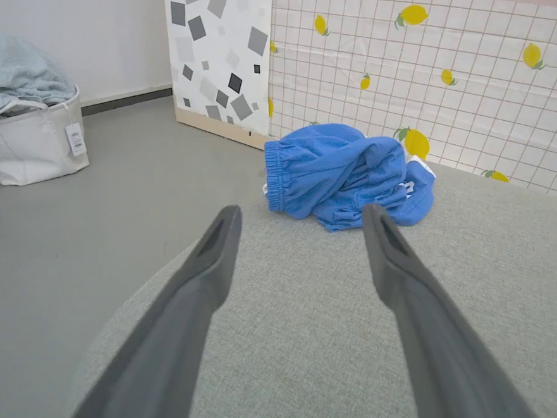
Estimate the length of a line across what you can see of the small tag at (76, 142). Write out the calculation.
Physical span ≈ 10.8 cm
Opposite edges: (71, 124), (80, 154)
Span in the image = √((80 − 71)² + (154 − 124)²) = 31 px
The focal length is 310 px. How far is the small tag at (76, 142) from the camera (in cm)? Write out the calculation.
Distance = focal length × physical span ÷ span in the image = 310 × 10.8 ÷ 31 = 108.0 cm
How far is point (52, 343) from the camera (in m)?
0.58
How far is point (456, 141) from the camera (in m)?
0.92
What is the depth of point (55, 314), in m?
0.64
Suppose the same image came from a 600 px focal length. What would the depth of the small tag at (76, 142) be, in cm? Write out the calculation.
Distance = focal length × physical span ÷ span in the image = 600 × 10.8 ÷ 31 = 209.0 cm
